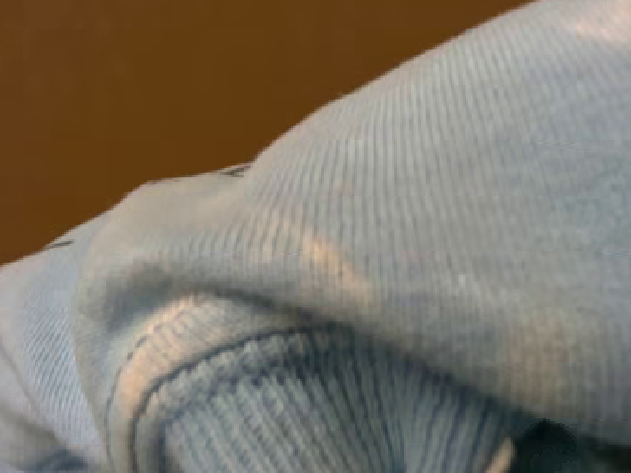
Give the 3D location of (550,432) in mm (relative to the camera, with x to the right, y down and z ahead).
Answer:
(31, 26, 73)

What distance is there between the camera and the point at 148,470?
0.245 ft

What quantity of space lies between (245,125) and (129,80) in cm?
5.8

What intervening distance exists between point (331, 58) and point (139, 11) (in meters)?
0.086

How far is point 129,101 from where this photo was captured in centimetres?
27.7

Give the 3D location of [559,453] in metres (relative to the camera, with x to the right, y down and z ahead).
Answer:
(0.032, 0.028, 0.072)

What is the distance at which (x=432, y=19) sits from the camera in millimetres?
243

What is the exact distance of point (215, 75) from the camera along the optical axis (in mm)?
266

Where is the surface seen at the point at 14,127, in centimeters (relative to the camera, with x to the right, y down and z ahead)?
(-15.0, -5.5, 28.8)

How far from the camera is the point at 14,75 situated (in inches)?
10.65

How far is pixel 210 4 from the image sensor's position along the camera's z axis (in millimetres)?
245

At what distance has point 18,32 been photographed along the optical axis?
0.257 m

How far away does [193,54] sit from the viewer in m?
0.260

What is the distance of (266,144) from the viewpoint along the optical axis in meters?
0.289
